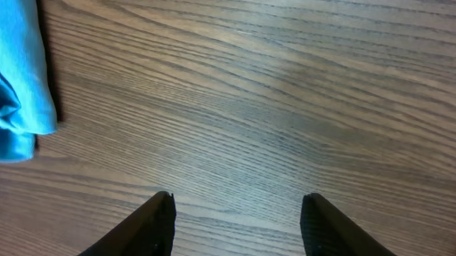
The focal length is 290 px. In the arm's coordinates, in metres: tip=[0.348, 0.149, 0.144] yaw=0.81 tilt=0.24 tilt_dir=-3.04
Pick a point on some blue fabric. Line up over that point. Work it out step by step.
Blue fabric: pixel (4, 111)
Spot straight below the gripper: (272, 96)
Offset right in the image: about -0.240 m
Offset up in the image: about -0.022 m
Image right, in the arm's axes = (cos(yaw), sin(yaw)) = (cos(0.81), sin(0.81)) = (0.689, 0.724)
Image up, in the arm's axes = (-sin(yaw), cos(yaw)) = (-0.724, 0.689)
Move = offset right * image right + offset up * image up = -0.240 * (0.689, 0.724) + (-0.022) * (-0.724, 0.689) = (-0.149, -0.189) m
Goal = tip + move = (0.348, 0.149) + (-0.149, -0.189) = (0.199, -0.040) m
Length of the move = sqrt((-0.149)^2 + (-0.189)^2) = 0.241 m
Lined up before the move (within 0.02 m)? 0.241 >= 0.02, so no
